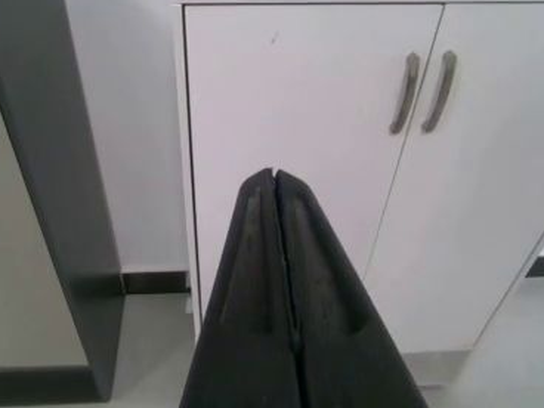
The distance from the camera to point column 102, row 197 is 98 centimetres.
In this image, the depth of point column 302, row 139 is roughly 65 centimetres.
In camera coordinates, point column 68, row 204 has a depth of 75 centimetres.
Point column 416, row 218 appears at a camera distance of 78 centimetres.
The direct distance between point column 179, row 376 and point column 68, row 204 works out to 51 centimetres.
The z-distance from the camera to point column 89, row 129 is 87 centimetres.
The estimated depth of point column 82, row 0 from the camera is 74 centimetres.
